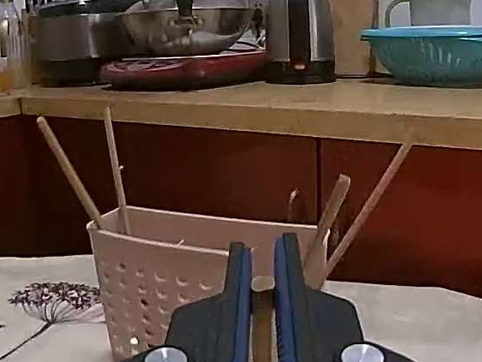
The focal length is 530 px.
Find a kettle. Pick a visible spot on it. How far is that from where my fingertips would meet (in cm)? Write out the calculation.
Where the fingertips would meet: pixel (265, 272), depth ≈ 12.9 cm
Kettle: pixel (300, 50), depth ≈ 104.0 cm
Ahead = object depth - fingertip depth = 104.0 - 12.9 = 91.1 cm
Right of the fingertips ≈ 7.7 cm
Down from the fingertips ≈ -19.1 cm
Distance = √(ahead² + right² + down²) = √(91.1² + 7.7² + (-19.1)²) = 93.4 cm
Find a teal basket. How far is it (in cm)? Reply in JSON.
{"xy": [414, 54], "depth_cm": 93.6}
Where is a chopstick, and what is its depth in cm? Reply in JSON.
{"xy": [73, 177], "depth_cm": 37.5}
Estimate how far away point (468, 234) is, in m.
0.634
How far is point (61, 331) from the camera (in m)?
0.494
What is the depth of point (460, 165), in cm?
62.5
